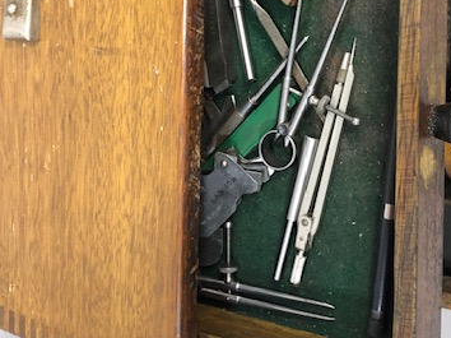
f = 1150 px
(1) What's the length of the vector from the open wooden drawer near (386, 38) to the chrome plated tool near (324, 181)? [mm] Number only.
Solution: 68
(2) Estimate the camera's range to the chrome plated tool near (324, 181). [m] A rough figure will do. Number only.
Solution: 0.50
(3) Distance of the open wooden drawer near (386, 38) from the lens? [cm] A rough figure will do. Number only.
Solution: 49
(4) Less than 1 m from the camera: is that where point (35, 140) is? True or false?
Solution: true
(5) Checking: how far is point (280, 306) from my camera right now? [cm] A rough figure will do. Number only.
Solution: 50
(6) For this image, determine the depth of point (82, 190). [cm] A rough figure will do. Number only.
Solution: 49
